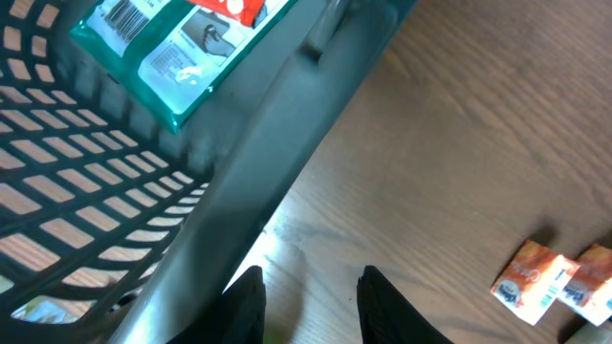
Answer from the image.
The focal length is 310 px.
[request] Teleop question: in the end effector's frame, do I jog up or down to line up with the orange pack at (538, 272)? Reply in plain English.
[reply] Move down.
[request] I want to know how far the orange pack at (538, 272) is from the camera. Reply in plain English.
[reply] Estimated at 0.31 m.
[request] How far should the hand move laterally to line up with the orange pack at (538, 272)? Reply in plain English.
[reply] Looks like 0.23 m right.
